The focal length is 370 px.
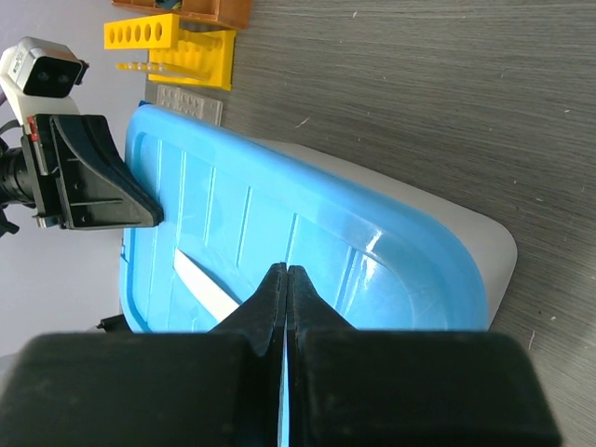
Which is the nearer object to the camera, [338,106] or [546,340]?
[546,340]

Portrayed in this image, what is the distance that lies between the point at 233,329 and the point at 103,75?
0.775 metres

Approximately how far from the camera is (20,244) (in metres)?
0.725

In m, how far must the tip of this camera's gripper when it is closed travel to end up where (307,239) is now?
0.048

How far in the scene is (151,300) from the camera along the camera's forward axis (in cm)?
35.8

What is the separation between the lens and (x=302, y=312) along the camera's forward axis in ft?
0.300

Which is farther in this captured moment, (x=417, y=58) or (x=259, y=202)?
(x=417, y=58)

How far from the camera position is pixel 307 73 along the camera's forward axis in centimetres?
41.7

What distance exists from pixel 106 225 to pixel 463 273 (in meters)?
0.292

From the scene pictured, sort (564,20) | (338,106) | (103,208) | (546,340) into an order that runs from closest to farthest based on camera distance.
(564,20) → (546,340) → (103,208) → (338,106)

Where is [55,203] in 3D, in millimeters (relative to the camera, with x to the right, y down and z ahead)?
(-212, -22, 324)

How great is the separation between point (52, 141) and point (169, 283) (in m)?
0.155

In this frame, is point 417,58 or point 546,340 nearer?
point 546,340

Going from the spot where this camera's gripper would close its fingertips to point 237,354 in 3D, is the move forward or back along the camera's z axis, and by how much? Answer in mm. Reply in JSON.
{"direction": "back", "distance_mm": 111}

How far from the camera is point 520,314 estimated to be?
0.292 metres

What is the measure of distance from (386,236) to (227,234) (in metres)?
0.124

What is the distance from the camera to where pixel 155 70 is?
528mm

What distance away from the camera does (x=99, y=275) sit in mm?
868

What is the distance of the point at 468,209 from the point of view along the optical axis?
31.0cm

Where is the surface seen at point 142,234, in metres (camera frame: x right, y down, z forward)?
(-0.145, 0.006, 0.352)

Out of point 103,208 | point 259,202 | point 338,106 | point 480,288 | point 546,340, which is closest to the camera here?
point 480,288

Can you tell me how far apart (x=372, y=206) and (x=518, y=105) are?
196 millimetres

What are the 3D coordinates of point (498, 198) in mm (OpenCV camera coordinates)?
(166, -23, 293)

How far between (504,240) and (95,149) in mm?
350

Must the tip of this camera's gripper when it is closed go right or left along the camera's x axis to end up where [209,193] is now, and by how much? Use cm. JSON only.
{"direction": "left", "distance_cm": 5.7}

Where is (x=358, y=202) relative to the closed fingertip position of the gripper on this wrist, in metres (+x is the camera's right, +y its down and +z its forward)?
(0.032, -0.029, 0.018)

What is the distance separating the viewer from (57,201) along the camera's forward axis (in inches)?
12.80
